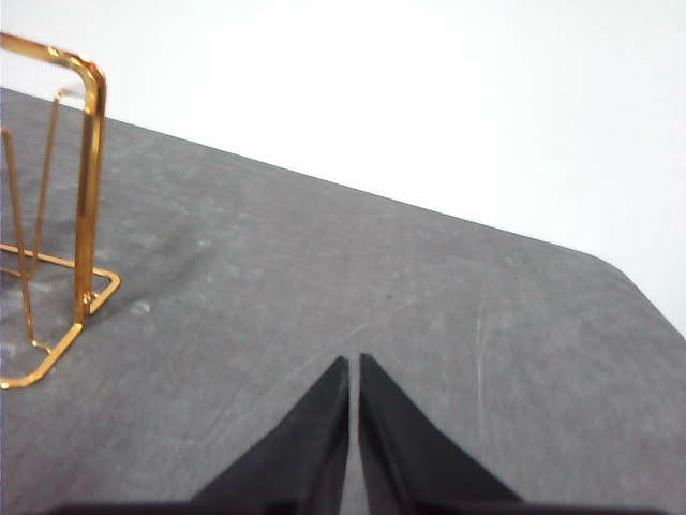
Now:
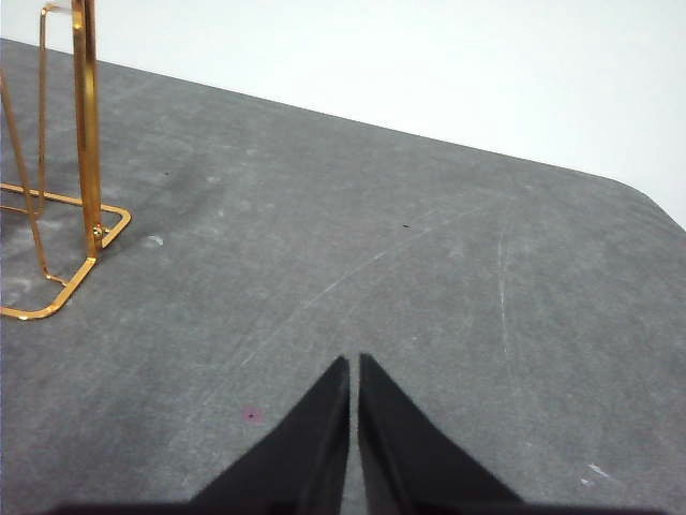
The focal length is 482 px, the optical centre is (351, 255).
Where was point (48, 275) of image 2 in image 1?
[34, 341]
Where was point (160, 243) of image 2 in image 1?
[147, 309]
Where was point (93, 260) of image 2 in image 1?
[80, 326]
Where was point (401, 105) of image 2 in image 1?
[390, 174]
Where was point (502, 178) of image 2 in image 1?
[483, 249]
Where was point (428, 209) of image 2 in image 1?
[411, 280]
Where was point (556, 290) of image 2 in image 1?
[532, 368]
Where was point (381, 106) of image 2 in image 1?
[370, 174]
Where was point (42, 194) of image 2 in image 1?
[35, 255]
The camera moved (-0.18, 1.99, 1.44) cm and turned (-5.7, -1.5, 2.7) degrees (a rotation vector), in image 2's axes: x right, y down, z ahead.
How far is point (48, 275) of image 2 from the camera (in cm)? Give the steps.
Match in image 1: (34, 341)
Lens distortion: small
Corrected for the turn = (34, 341) rotated by (5.7, 1.5, -2.7) degrees = (59, 305)
Parallax in y = 305 - 275 = 30 px
Pixels from centre = 305 - 255 = 50 px
Depth = (focal length * move down - pixels from centre * move ahead) / parallax = (482 * 1.99 - 50 * 1.44) / 30 = (959.18 - 72) / 30 = 887.18 / 30 = 29.6 cm
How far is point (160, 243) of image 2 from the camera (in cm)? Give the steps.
Match in image 1: (147, 309)
Lens distortion: small
Corrected for the turn = (147, 309) rotated by (5.7, 1.5, -2.7) degrees = (165, 270)
Parallax in y = 270 - 243 = 27 px
Pixels from centre = 270 - 255 = 15 px
Depth = (focal length * move down - pixels from centre * move ahead) / parallax = (482 * 1.99 - 15 * 1.44) / 27 = (959.18 - 21.6) / 27 = 937.58 / 27 = 34.7 cm
